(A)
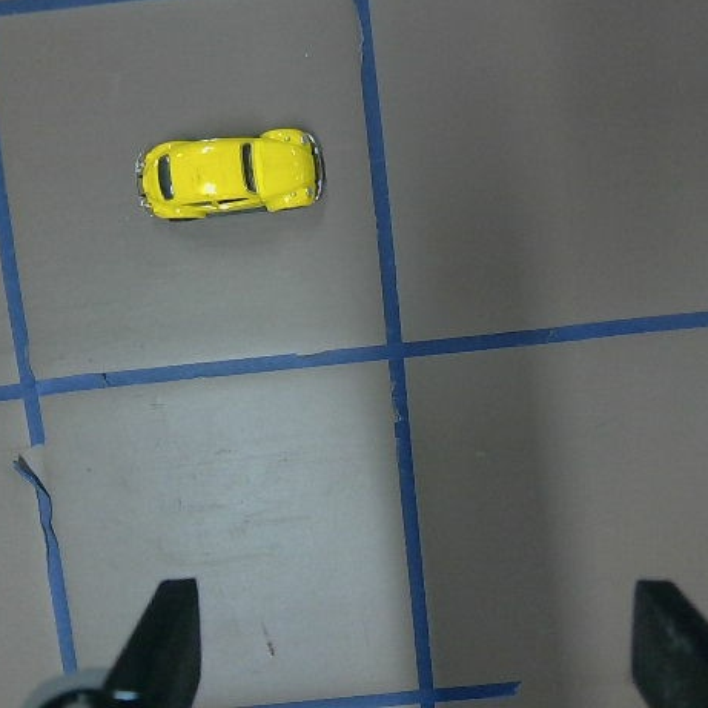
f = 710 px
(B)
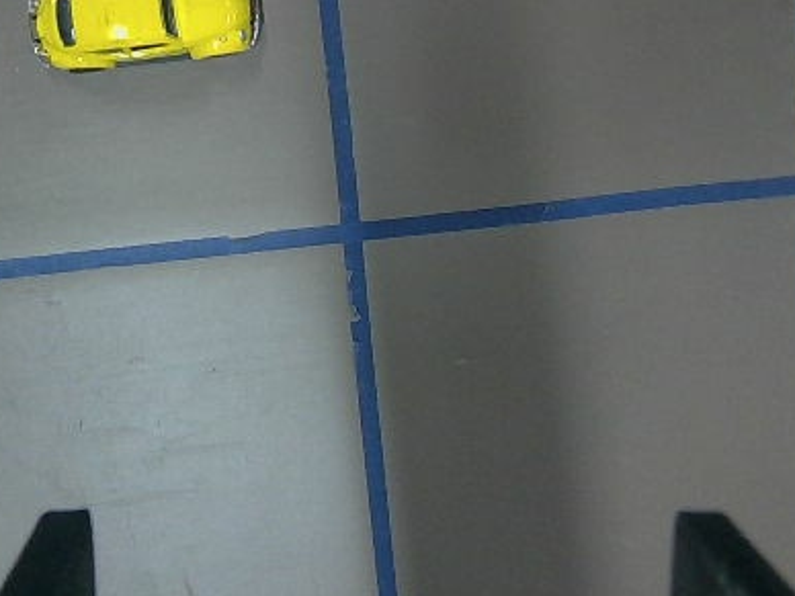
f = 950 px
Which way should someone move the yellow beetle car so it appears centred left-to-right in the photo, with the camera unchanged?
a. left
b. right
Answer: b
